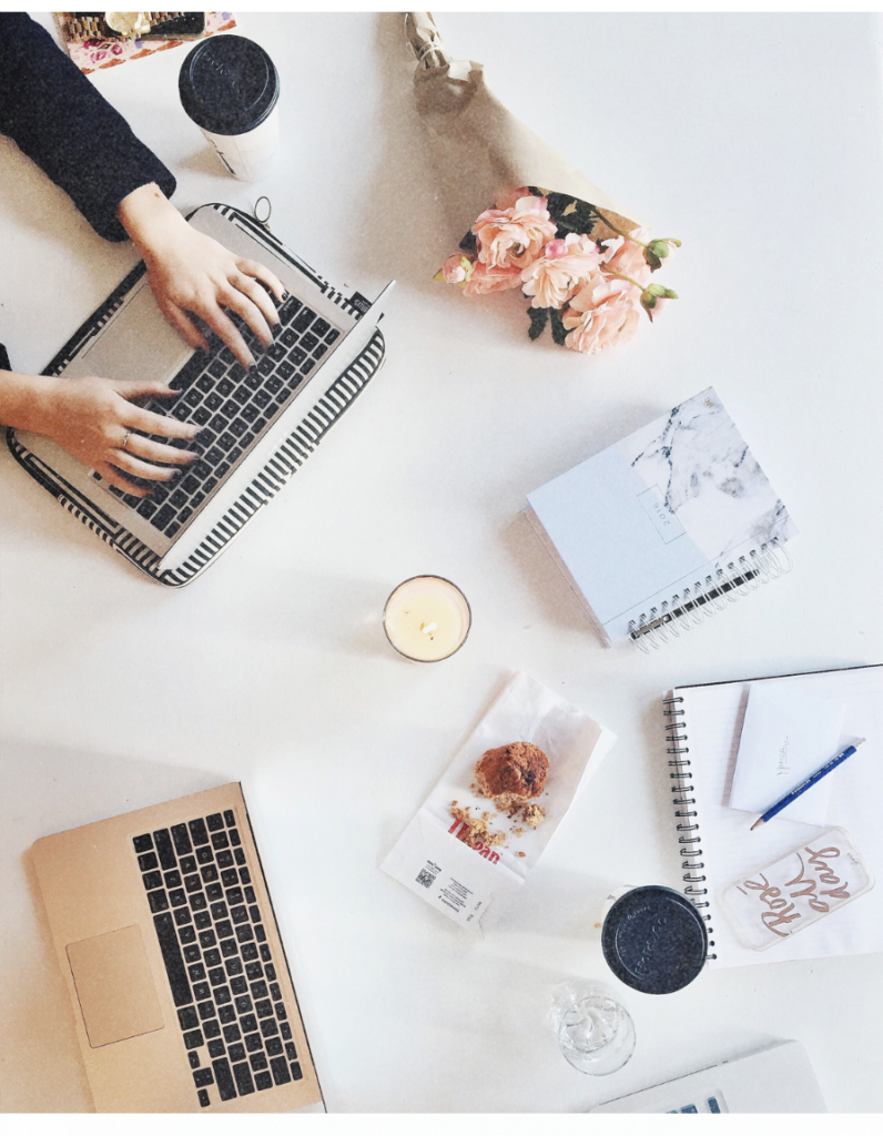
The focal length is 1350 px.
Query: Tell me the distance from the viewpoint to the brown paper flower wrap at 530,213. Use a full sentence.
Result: The depth of the brown paper flower wrap at 530,213 is 1229 mm.
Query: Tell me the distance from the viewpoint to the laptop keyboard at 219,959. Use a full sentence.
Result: The depth of the laptop keyboard at 219,959 is 1231 mm.
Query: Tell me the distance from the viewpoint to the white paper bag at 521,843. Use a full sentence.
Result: The depth of the white paper bag at 521,843 is 1281 mm.
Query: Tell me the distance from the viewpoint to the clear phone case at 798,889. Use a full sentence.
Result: The depth of the clear phone case at 798,889 is 1275 mm.
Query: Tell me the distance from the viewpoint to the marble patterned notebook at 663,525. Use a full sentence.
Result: The depth of the marble patterned notebook at 663,525 is 1272 mm.
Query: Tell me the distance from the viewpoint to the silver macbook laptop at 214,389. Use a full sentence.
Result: The depth of the silver macbook laptop at 214,389 is 1251 mm.
